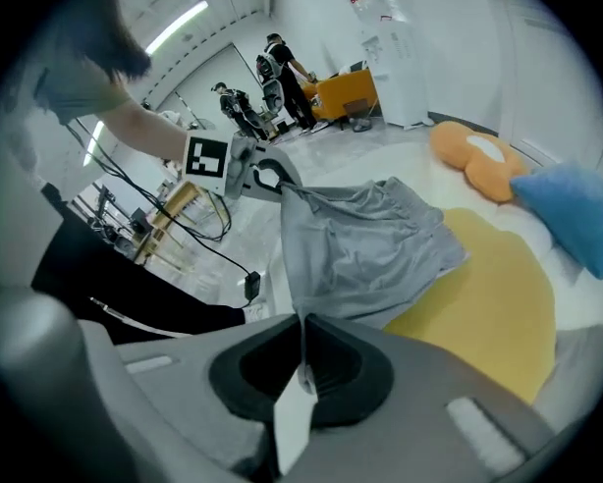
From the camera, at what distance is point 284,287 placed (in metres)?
0.306

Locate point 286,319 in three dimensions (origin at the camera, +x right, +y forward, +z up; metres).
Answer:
(-0.011, 0.095, -0.054)

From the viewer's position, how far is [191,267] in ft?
3.404

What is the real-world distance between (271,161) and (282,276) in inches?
9.04

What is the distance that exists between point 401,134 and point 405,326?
129.5 centimetres

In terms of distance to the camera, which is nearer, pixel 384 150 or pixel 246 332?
pixel 246 332

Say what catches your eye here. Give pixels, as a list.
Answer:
- white label [294,411]

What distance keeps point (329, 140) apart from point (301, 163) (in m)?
0.429

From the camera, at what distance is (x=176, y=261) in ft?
4.017

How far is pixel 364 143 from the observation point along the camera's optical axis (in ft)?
3.177

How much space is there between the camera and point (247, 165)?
8.43 inches

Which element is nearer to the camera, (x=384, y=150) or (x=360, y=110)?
(x=384, y=150)

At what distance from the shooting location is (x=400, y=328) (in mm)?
143

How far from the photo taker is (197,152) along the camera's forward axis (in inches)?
6.12

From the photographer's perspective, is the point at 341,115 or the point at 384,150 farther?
the point at 341,115

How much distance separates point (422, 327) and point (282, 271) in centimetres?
27.2

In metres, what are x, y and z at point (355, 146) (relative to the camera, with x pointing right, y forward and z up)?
(0.411, 1.001, 0.734)

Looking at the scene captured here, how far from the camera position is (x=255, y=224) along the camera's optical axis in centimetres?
93.4
